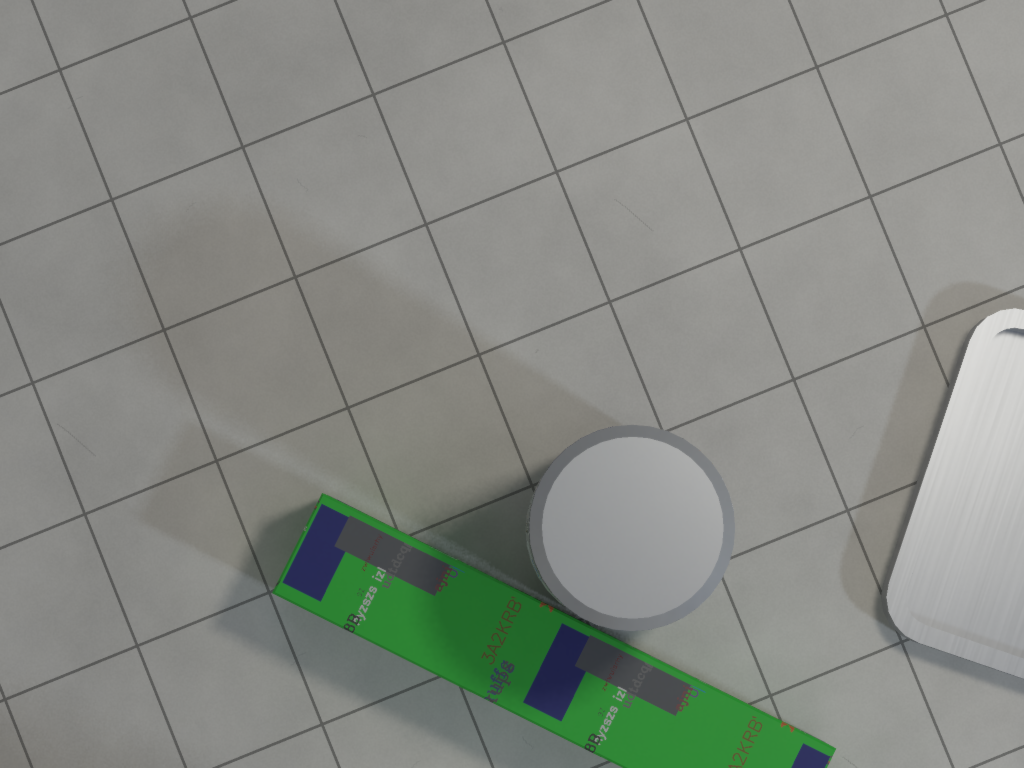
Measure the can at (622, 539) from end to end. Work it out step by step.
True size: about 6.6 cm
Edge pixels: (572, 611), (691, 444)
Apparent size = sqrt((691 - 572)^2 + (611 - 444)^2) = 205 px
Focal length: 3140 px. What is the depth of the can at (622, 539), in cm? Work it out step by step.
Distance = focal length * true size / apparent size = 3140 * 6.6 / 205 = 101.1 cm
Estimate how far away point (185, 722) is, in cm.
111.7
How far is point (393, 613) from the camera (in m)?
1.076
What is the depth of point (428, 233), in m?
1.128
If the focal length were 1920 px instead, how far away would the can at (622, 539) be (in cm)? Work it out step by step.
Distance = focal length * true size / apparent size = 1920 * 6.6 / 205 = 61.8 cm
